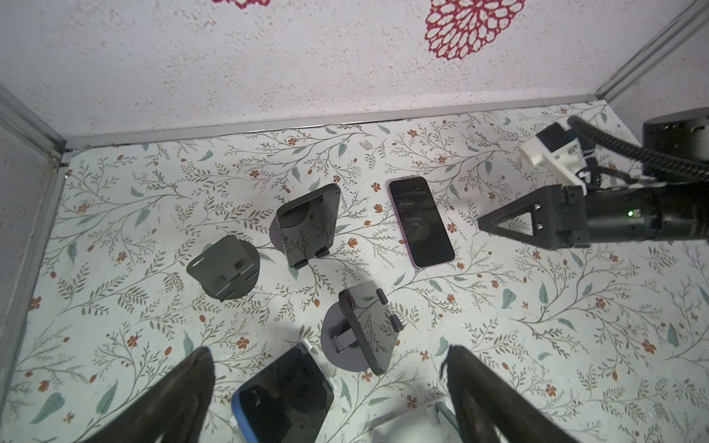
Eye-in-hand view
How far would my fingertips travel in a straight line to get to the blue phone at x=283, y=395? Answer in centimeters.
16.2
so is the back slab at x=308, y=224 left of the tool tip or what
Yes
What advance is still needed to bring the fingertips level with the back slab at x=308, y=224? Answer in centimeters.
18.9
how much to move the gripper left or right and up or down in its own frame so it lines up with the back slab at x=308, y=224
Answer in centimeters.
left by 2.5, down by 4.3
